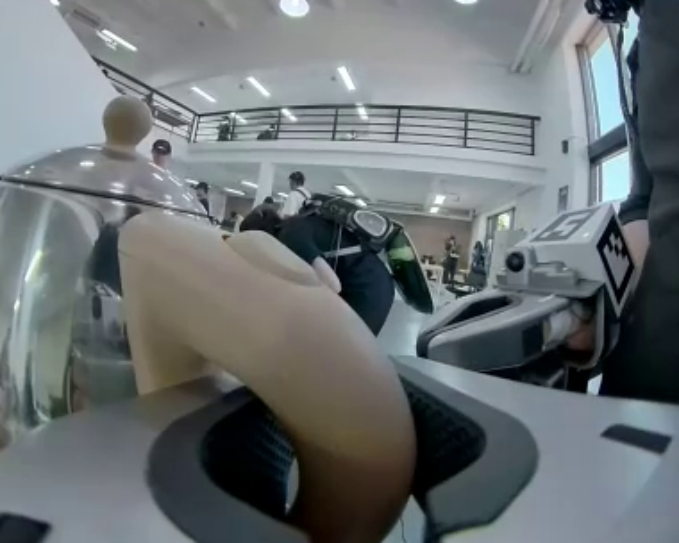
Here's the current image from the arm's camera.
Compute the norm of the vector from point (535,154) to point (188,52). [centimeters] 830.2 centimeters
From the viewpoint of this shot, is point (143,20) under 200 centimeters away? no
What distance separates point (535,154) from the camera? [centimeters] 393.9 centimeters
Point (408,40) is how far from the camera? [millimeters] 4132 millimeters
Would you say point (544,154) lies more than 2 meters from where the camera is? yes
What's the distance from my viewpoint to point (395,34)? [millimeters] 4136 millimeters
